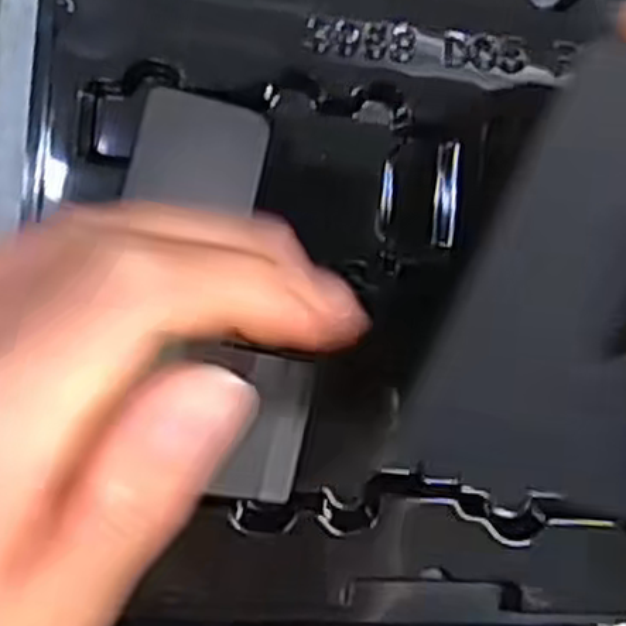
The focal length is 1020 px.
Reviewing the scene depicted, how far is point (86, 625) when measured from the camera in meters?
0.205

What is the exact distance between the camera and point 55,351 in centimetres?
17.3

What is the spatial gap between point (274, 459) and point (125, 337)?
0.339 ft

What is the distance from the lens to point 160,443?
0.182 meters

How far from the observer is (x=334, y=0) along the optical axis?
0.257 m

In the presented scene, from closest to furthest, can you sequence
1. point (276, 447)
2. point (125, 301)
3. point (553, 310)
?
point (125, 301)
point (553, 310)
point (276, 447)

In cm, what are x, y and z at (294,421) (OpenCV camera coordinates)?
(-0.4, 2.8, 27.2)

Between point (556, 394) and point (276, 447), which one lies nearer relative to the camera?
point (556, 394)

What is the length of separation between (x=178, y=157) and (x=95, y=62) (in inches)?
1.19

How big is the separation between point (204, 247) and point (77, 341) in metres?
0.027

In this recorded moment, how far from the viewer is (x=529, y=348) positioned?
0.676ft

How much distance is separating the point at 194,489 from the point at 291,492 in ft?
0.286

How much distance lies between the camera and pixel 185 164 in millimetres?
258

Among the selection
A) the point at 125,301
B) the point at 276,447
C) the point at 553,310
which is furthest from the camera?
the point at 276,447

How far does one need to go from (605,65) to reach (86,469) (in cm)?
11.5

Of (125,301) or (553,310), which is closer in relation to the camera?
(125,301)

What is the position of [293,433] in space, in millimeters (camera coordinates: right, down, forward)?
(-5, 31, 272)

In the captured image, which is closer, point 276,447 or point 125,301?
point 125,301

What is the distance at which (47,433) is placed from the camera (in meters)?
0.173

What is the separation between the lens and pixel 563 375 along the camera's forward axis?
208mm

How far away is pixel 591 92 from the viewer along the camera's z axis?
0.184m

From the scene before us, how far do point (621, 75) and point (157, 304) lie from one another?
0.093 meters

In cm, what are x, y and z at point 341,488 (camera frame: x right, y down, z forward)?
(0.8, 4.5, 27.6)
